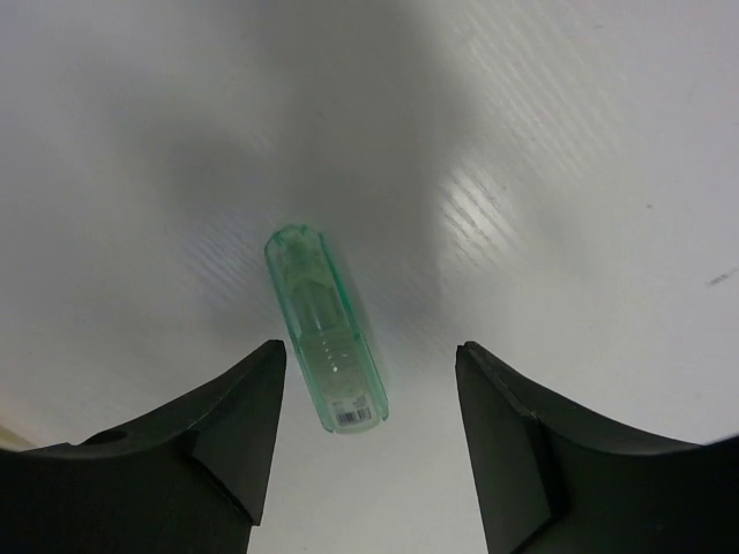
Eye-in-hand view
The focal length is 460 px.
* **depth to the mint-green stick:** 16 centimetres.
